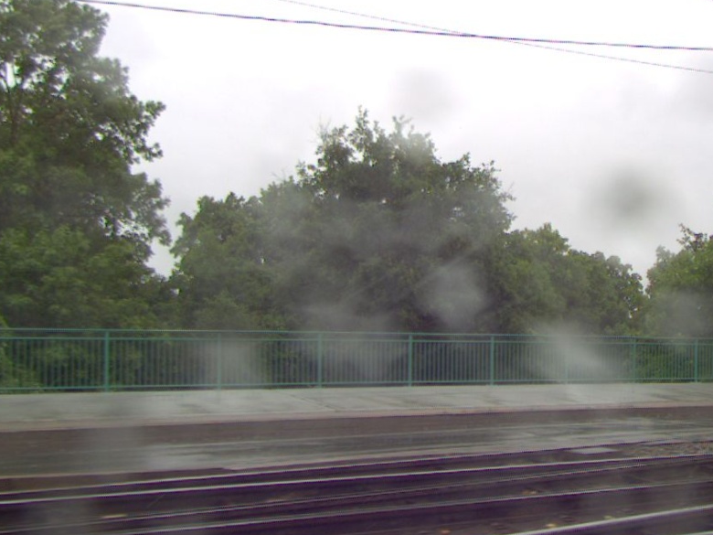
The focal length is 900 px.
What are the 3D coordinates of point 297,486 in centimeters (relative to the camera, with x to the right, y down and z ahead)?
(-52, 185, 787)

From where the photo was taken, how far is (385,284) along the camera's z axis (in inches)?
1956

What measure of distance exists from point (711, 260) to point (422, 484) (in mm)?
22192

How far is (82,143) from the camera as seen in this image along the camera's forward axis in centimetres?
3467

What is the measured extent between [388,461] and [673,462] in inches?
122

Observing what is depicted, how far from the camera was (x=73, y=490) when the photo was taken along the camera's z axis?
7445 mm

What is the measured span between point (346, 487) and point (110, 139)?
99.1 feet

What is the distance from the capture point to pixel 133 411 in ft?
51.6

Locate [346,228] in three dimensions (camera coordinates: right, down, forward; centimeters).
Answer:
(-41, -192, 4667)

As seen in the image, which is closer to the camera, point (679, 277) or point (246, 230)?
point (679, 277)

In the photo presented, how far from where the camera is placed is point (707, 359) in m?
27.8

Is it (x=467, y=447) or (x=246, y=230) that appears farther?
(x=246, y=230)

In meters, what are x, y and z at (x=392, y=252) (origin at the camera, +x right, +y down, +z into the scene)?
(2.03, -0.73, 49.90)

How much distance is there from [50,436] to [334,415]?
4127 mm

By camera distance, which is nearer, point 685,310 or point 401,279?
point 685,310

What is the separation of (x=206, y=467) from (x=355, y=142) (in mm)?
40905

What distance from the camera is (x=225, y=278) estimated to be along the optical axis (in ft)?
156

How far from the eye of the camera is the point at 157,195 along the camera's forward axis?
3500 centimetres

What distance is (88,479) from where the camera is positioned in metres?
8.35

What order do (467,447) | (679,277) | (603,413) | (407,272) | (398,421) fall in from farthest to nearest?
(407,272) → (679,277) → (603,413) → (398,421) → (467,447)

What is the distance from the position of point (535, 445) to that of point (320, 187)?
45.6m

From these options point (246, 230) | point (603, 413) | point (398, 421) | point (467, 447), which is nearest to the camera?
point (467, 447)

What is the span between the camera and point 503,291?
152ft
